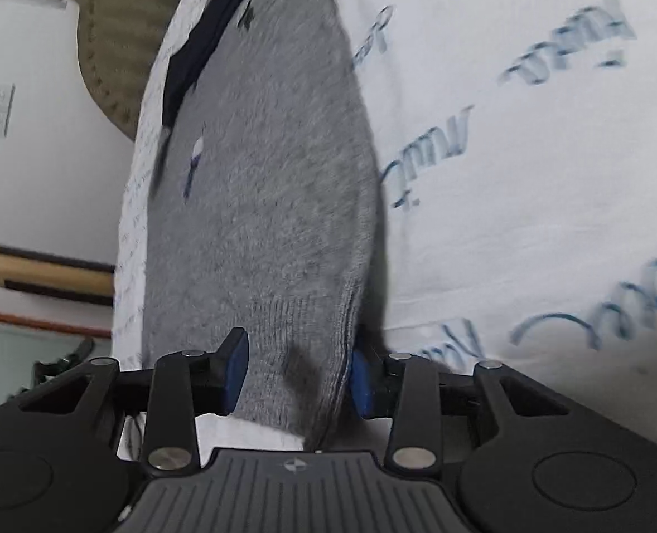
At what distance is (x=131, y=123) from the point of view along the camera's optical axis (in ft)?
3.671

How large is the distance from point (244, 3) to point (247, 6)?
0.026 metres

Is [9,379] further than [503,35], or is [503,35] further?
[9,379]

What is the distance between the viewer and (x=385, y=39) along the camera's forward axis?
15.1 centimetres

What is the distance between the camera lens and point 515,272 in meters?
0.101

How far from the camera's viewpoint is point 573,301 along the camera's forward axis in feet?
0.283

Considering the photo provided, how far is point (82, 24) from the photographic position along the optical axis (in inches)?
36.03

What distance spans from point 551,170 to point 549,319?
0.122 feet

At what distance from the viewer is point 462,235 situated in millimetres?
117

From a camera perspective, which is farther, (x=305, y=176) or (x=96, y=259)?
(x=96, y=259)

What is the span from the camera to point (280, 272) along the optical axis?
19.5 cm

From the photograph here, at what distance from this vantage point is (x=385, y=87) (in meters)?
0.150

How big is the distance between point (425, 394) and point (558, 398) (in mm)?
29

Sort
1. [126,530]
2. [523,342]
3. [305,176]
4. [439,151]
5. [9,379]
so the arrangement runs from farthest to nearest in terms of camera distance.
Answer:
[9,379], [305,176], [439,151], [523,342], [126,530]

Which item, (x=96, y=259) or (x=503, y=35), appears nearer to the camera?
(x=503, y=35)

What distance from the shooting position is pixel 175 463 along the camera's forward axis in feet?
0.183

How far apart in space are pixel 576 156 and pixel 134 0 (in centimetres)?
131.0

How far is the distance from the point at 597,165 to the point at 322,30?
169 mm

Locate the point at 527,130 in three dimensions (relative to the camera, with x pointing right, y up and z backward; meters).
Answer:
(0.054, 0.036, -0.099)

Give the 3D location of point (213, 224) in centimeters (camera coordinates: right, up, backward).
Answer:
(-8.4, 3.0, -29.5)

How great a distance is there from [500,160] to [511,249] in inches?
0.99

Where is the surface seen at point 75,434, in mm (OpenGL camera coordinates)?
(-41, -29, -55)

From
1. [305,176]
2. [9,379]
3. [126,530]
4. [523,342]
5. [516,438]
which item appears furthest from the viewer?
[9,379]
